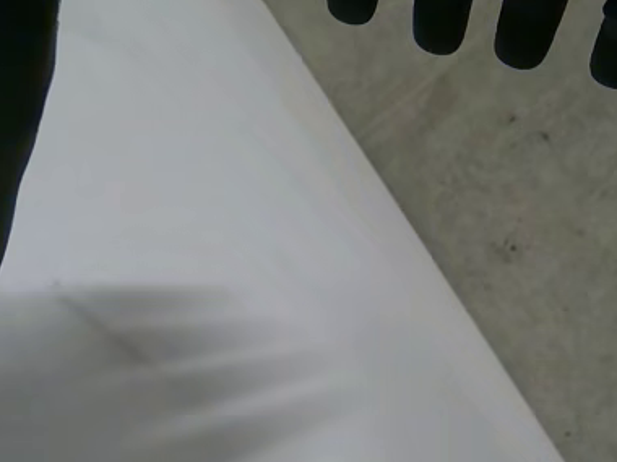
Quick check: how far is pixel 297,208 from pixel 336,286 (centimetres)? 6.8
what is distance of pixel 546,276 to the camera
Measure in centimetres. 64.4
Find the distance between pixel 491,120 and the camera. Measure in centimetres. 68.4
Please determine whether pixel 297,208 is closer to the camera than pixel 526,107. yes
